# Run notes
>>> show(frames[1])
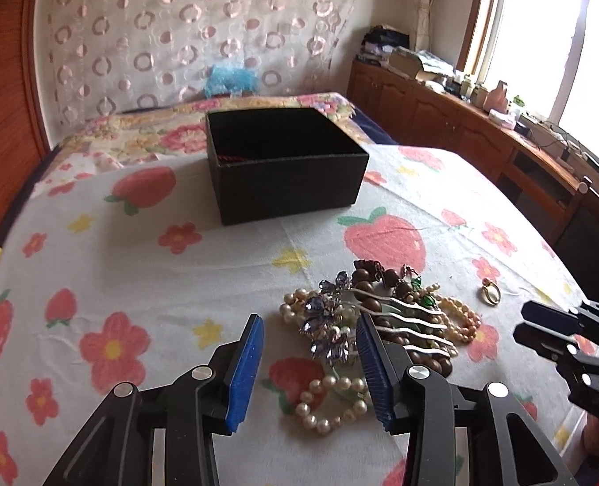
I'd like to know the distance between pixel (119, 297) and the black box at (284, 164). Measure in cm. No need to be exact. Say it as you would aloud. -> Sixteen centimetres
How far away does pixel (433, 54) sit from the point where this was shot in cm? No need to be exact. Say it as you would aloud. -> One hundred fifty-three centimetres
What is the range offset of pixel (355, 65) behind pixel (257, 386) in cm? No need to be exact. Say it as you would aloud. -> One hundred seventy-one centimetres
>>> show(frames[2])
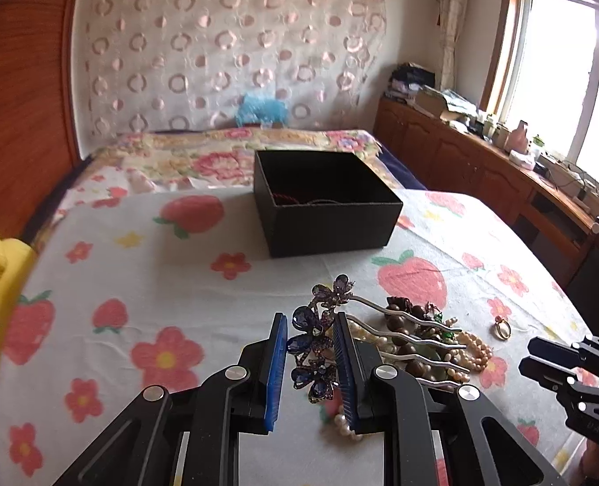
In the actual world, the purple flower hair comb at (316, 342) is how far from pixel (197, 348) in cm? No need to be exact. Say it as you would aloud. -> Ten centimetres
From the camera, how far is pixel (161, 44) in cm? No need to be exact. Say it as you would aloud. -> One hundred thirty-three centimetres
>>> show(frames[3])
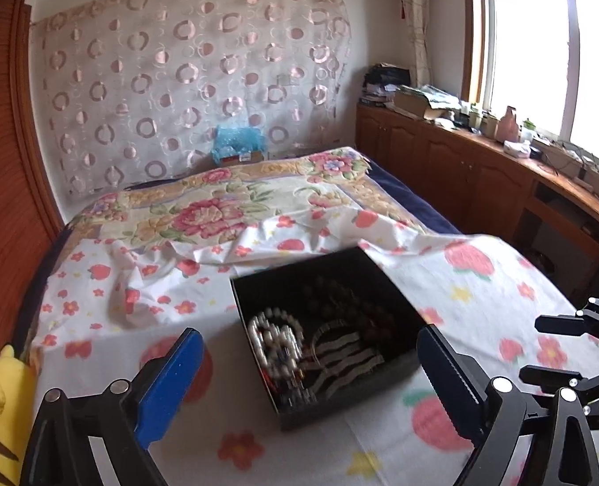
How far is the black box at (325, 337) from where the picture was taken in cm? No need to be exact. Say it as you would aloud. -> Twenty-three centimetres
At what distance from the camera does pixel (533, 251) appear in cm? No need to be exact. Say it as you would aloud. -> One hundred fourteen centimetres
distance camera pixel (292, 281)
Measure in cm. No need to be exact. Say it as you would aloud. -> Twenty-five centimetres
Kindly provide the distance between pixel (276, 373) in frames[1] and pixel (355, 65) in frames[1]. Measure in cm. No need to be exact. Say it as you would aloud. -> Two hundred thirty-four centimetres
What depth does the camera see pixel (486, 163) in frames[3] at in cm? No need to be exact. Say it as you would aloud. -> One hundred ten centimetres
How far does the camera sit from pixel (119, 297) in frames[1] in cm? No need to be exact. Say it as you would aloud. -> Sixteen centimetres
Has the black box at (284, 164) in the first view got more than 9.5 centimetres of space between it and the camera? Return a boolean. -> True
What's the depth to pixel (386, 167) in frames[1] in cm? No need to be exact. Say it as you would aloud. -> Thirty-three centimetres
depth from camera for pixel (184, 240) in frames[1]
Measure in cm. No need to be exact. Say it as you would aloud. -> Twenty centimetres
